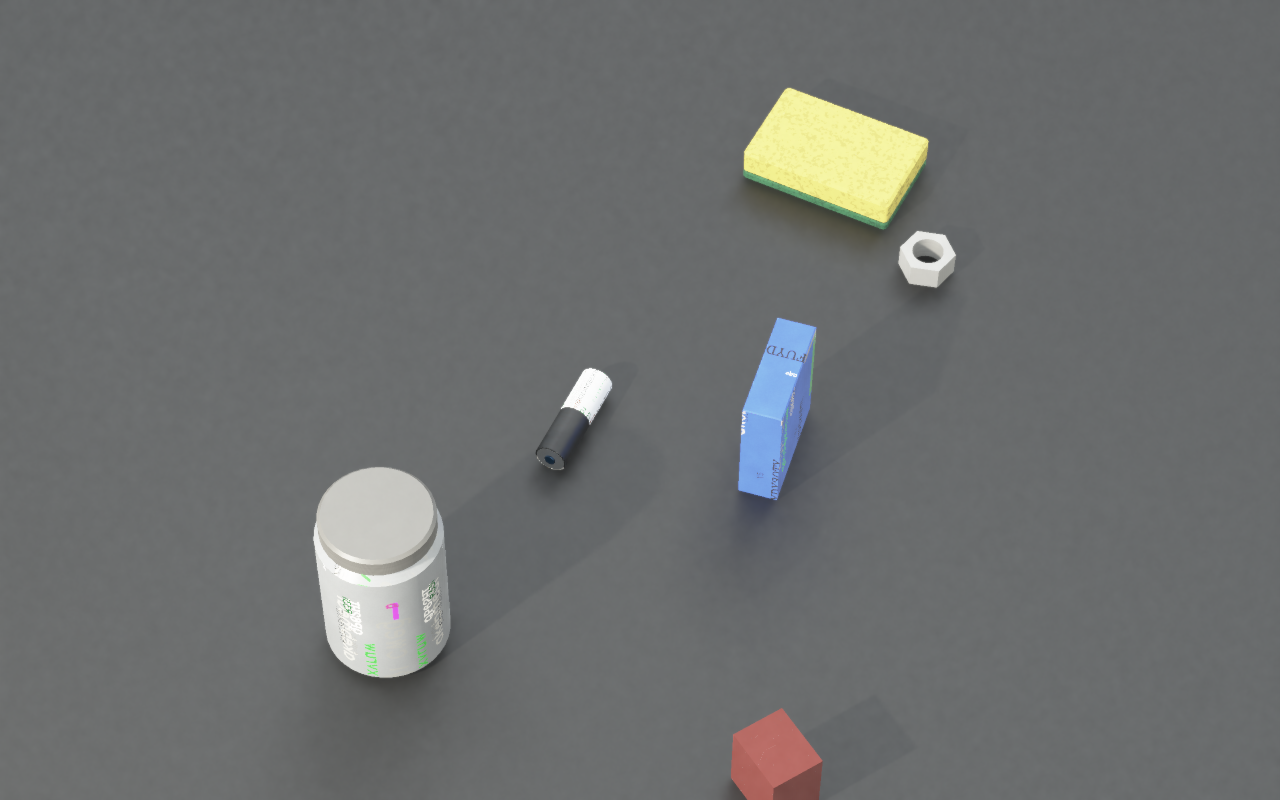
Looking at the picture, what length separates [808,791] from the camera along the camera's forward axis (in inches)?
69.83

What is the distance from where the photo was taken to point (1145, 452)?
195.1cm

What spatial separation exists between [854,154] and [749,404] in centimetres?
27.6

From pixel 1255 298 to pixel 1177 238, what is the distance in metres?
0.069

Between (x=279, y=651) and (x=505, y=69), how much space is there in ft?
1.642

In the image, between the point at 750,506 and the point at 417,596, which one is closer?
the point at 417,596

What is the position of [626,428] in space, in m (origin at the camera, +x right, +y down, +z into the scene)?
(-0.009, 0.018, 1.961)

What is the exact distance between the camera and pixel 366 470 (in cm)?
178.8

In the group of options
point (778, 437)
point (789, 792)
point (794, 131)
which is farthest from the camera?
point (794, 131)

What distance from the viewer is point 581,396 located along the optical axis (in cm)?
195.0

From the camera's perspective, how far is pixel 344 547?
1.754 metres

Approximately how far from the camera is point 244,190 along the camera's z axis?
208.2 cm

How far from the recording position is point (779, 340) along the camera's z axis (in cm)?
189.9

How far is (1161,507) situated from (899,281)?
240 mm

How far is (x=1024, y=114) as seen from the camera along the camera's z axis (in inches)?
83.85

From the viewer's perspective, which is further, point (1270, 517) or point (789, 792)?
point (1270, 517)

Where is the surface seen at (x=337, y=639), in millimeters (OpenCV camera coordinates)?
(-180, 142, 1827)
